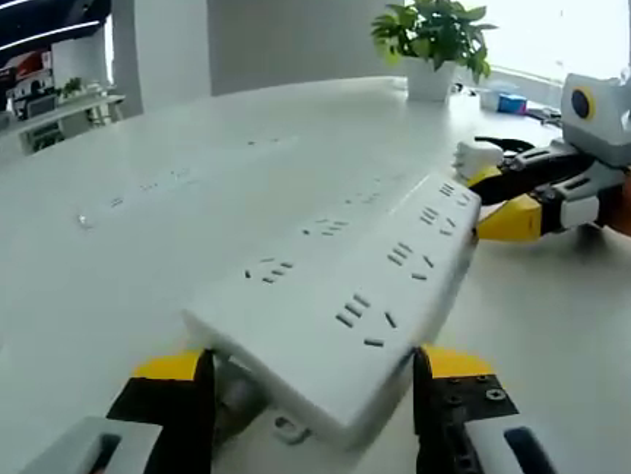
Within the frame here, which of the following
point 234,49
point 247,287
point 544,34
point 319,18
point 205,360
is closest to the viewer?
point 205,360

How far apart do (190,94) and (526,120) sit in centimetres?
274.1

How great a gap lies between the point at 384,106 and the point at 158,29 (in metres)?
2.42

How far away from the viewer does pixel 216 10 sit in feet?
9.08

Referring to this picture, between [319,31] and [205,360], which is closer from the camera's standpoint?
[205,360]

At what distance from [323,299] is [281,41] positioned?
121.73 inches

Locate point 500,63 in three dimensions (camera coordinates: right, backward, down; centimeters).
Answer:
(129.6, -160.3, -115.3)

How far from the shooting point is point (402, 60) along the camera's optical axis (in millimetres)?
778

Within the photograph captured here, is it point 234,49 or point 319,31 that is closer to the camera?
point 319,31

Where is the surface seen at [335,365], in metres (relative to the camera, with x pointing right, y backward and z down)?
(0.007, -0.099, 0.044)

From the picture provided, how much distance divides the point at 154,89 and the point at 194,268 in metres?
2.70

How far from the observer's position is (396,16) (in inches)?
28.39

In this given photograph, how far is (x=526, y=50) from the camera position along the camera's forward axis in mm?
1433

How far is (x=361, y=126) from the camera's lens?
485 mm

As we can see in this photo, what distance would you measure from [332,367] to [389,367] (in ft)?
0.07

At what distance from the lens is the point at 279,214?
244mm

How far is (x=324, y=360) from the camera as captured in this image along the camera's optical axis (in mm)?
100

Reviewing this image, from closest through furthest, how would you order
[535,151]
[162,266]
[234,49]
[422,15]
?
[162,266]
[535,151]
[422,15]
[234,49]

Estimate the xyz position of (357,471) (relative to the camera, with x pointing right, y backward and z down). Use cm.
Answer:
(1.6, -8.8, 8.6)

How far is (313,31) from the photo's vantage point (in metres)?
2.31

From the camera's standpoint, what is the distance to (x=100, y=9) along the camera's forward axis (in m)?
3.06

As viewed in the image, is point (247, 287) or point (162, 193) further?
point (162, 193)

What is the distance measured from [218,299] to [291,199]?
0.532 feet
